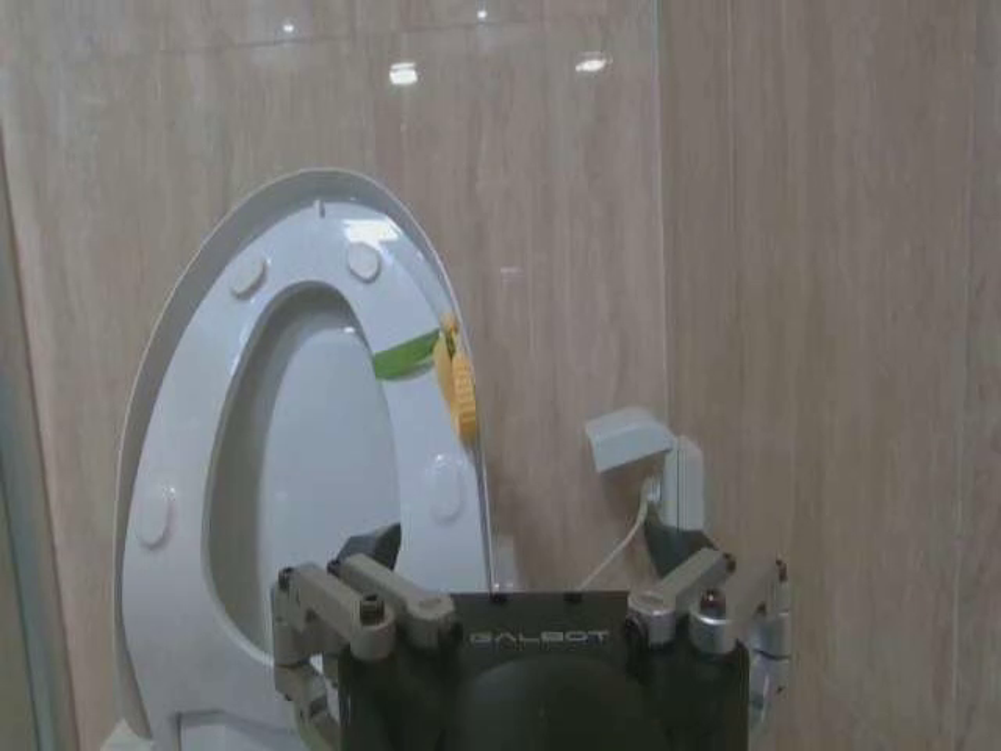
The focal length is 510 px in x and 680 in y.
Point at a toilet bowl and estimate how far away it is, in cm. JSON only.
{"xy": [272, 446], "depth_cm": 57.7}
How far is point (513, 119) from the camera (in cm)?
81.8
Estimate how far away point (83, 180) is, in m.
0.822
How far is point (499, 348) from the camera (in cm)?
84.6
